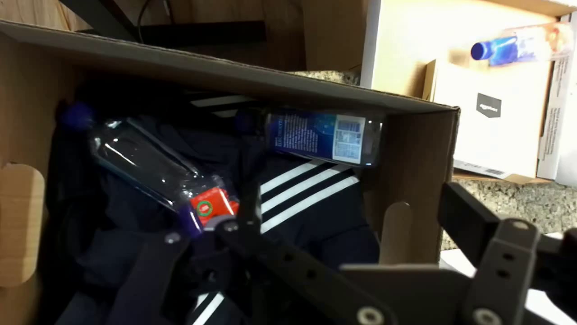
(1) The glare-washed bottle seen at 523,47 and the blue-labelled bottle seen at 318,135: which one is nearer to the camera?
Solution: The blue-labelled bottle.
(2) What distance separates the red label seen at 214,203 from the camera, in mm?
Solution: 355 mm.
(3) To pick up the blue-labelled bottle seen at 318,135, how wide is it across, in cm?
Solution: 5.2 cm.
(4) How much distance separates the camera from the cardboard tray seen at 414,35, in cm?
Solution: 56.3 cm.
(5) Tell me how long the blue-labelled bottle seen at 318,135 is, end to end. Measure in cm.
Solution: 17.1 cm.
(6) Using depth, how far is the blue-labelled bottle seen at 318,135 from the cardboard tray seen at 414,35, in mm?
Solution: 326 mm.
